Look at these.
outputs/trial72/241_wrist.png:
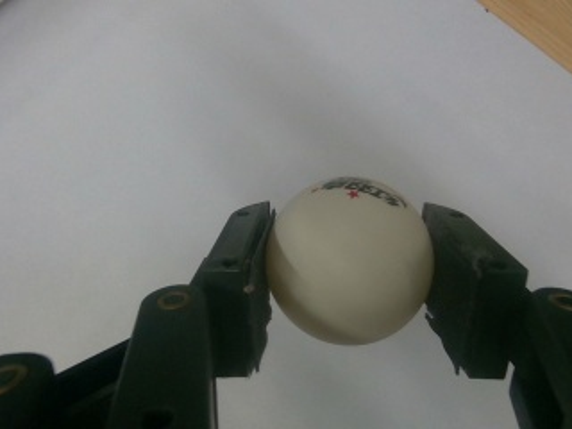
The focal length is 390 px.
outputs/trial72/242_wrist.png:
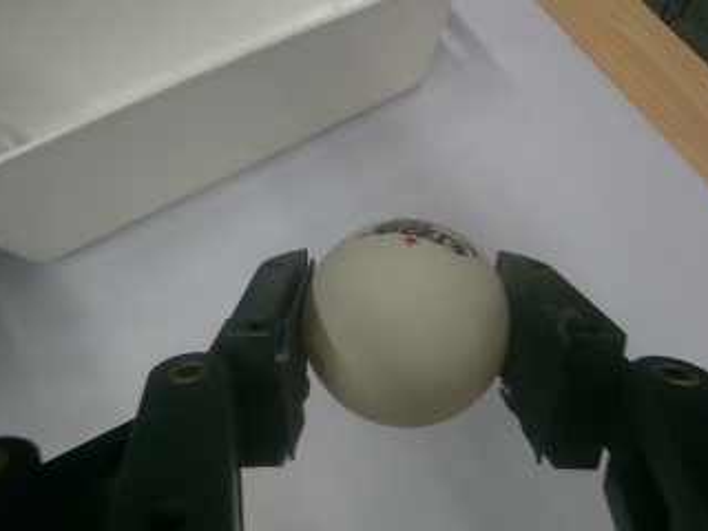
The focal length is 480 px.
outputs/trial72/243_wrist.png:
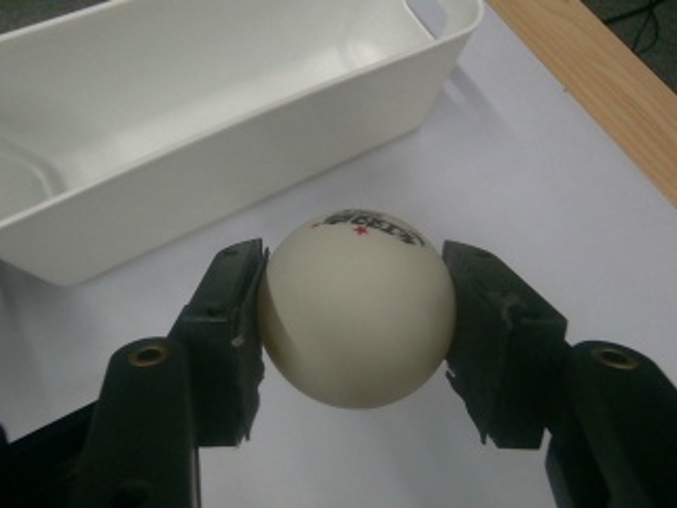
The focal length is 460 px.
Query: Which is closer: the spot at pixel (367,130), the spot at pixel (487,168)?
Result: The spot at pixel (367,130).
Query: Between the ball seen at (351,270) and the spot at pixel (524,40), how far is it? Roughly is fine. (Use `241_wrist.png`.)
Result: About 0.26 m.
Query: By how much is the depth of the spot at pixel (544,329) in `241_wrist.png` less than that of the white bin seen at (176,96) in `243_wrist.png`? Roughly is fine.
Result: 0.23 m.
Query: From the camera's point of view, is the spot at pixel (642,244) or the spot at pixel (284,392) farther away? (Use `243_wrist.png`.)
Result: The spot at pixel (642,244).
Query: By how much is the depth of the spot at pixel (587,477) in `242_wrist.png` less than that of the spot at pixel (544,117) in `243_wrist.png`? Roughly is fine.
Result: 0.10 m.
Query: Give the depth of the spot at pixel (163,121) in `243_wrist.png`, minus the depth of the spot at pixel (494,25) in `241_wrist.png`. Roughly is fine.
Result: 0.05 m.
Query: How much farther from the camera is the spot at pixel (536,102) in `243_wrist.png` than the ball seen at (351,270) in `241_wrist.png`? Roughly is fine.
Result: 0.27 m.
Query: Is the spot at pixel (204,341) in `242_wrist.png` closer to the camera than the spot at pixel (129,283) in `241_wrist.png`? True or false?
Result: False.
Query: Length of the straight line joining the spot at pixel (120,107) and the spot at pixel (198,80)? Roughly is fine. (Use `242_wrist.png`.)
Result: About 0.03 m.
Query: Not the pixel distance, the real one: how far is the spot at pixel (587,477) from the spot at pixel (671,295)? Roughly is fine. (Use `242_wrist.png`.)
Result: About 0.12 m.
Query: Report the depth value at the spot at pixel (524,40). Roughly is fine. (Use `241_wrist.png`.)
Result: About 0.24 m.
